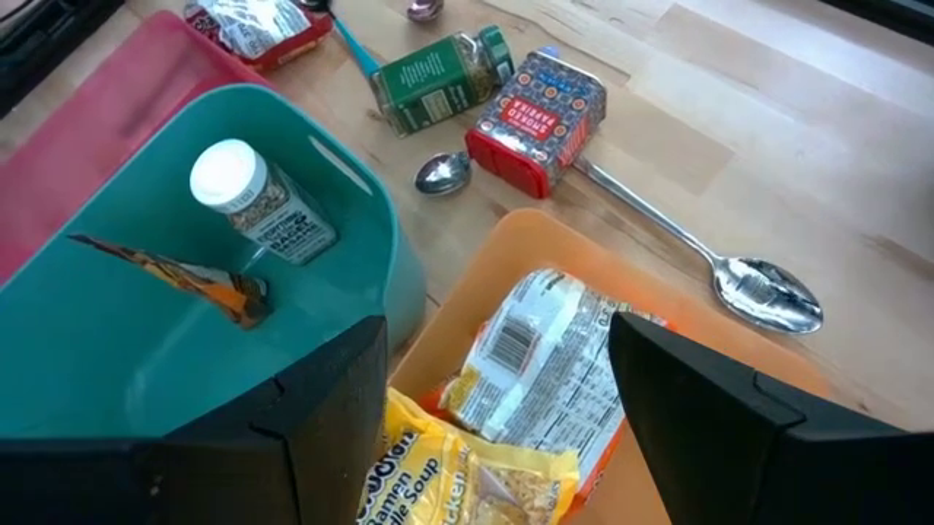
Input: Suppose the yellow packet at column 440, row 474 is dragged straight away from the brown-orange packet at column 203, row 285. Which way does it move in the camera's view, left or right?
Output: right
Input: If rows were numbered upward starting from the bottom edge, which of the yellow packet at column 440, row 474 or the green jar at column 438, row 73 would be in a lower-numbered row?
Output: the yellow packet
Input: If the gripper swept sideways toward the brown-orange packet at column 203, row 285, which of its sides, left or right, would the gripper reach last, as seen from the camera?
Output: left
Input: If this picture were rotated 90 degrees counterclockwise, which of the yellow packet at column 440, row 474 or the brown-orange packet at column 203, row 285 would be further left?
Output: the brown-orange packet
